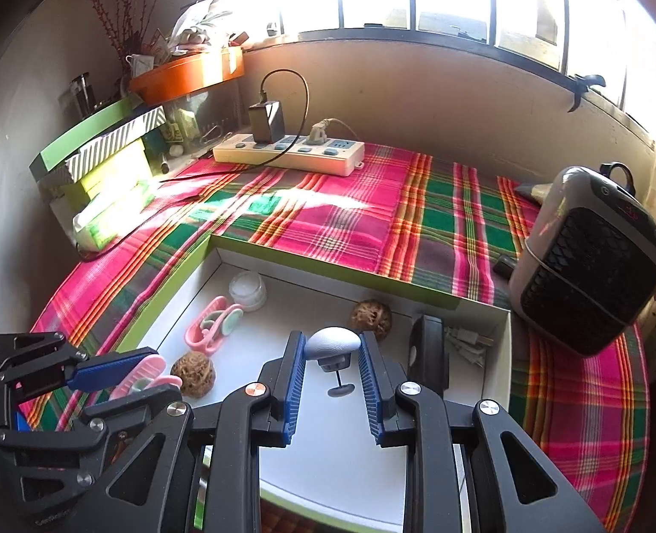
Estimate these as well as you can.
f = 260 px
Is the point at (243, 77) out past 90 centimetres from the camera?
no

Quick one: depth of the point at (437, 338)?
approx. 14.5 centimetres

Which is farther out, the point at (202, 281) or the point at (174, 368)?
the point at (202, 281)

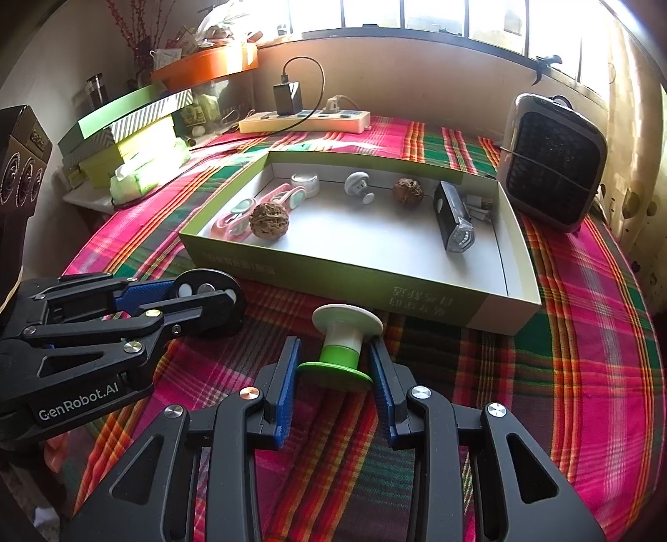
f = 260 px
Is the point at (353, 165) out past 9.8 centimetres from the camera?
yes

Quick one: depth of the point at (196, 336)?
approx. 14.7 centimetres

Which is farther out, the point at (187, 196) or the point at (455, 401)?
the point at (187, 196)

